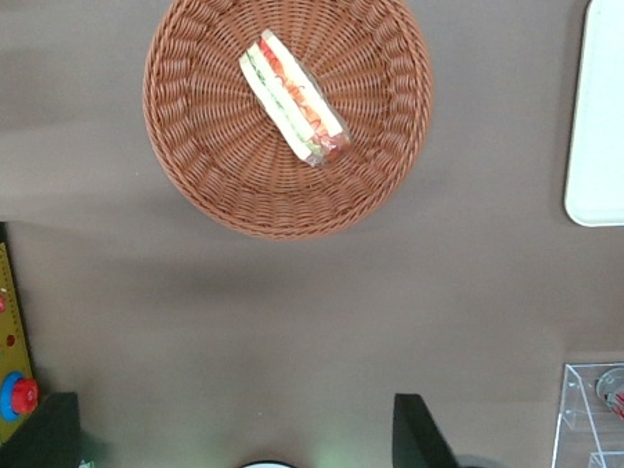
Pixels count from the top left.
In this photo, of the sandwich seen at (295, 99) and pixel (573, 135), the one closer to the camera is the sandwich seen at (295, 99).
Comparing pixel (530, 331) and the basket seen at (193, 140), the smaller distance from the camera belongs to the basket seen at (193, 140).
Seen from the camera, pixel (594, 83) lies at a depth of 23.6 inches.
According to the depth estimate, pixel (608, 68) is 23.4 inches from the camera.
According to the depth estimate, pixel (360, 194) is 23.3 inches from the camera.
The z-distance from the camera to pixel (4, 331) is 24.1 inches.
